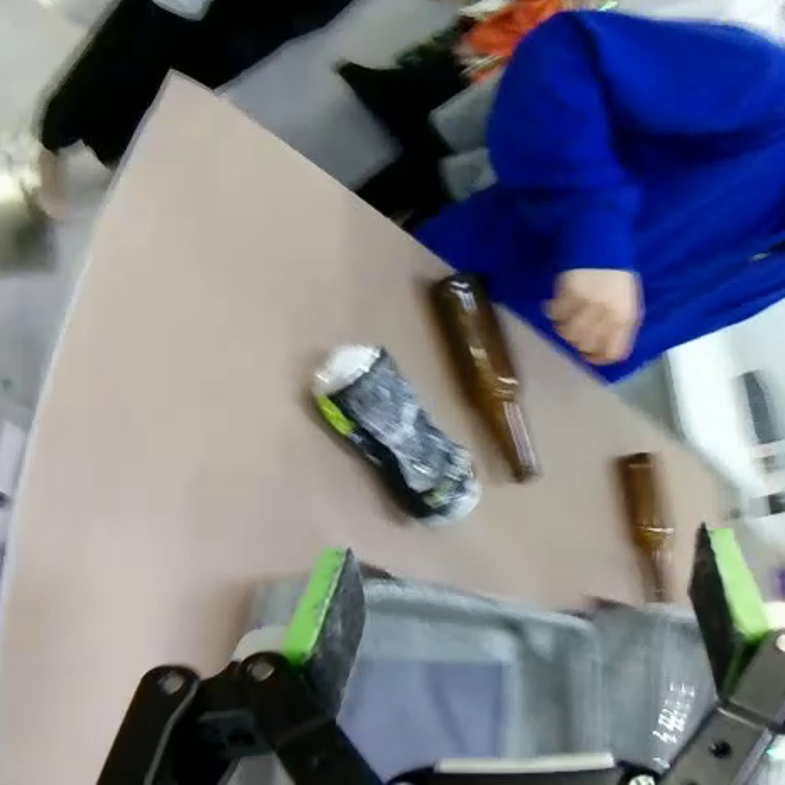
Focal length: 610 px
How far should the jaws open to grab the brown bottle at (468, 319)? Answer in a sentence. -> The width across the brown bottle at (468, 319) works out to 4.6 centimetres.
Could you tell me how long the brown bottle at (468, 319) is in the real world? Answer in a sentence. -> The length of the brown bottle at (468, 319) is about 18.9 centimetres.
